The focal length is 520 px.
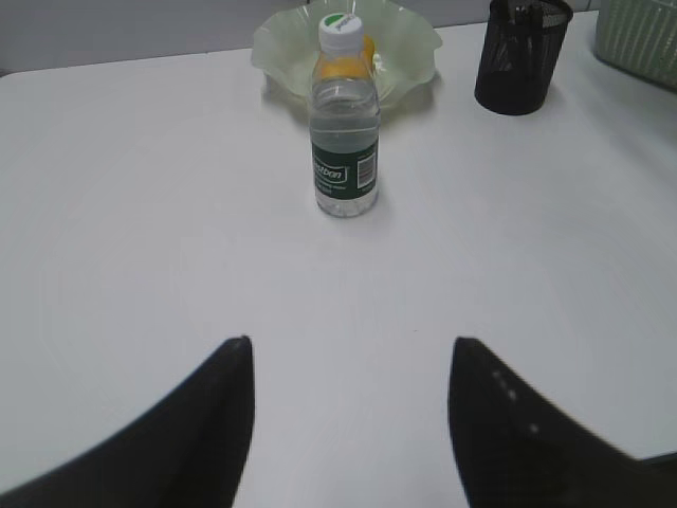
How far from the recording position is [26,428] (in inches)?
13.90

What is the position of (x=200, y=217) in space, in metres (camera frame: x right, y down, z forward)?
(-0.128, -0.017, 0.481)

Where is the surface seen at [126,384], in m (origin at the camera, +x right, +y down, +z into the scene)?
(-0.151, 0.106, 0.373)

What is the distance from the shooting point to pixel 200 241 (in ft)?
1.515

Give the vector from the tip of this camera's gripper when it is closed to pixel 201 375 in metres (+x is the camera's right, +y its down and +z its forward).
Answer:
(-0.028, -0.006, -0.023)

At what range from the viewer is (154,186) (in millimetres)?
510

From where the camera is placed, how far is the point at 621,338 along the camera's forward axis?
39.3 centimetres

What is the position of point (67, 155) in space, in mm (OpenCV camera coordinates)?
(-281, -84, 544)

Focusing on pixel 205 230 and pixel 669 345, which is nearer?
pixel 669 345

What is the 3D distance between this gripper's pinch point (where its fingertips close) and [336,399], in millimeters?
256

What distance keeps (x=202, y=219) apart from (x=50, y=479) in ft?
1.393

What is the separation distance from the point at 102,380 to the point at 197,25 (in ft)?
1.492

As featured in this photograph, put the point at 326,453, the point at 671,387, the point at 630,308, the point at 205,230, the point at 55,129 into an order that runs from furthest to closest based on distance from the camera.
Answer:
the point at 55,129 > the point at 205,230 > the point at 630,308 > the point at 671,387 > the point at 326,453

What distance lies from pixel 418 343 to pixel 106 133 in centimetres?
40.4

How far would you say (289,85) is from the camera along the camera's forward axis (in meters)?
0.565

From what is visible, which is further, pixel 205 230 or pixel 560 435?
pixel 205 230

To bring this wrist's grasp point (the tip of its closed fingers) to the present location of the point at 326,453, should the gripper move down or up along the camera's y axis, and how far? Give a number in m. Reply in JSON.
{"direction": "down", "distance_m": 0.109}

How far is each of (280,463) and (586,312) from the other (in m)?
0.256

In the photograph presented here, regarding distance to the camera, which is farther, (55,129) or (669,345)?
(55,129)

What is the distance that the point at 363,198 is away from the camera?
46.3cm

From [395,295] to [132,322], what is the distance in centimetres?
20.7

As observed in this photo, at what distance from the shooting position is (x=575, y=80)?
0.622m

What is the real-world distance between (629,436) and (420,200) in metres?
0.248

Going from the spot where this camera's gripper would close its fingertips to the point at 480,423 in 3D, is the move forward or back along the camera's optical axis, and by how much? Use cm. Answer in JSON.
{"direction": "back", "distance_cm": 2.4}

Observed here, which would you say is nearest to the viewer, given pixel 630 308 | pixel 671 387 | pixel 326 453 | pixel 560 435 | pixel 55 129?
pixel 560 435

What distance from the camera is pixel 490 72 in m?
0.563

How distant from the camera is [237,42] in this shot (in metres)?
0.674
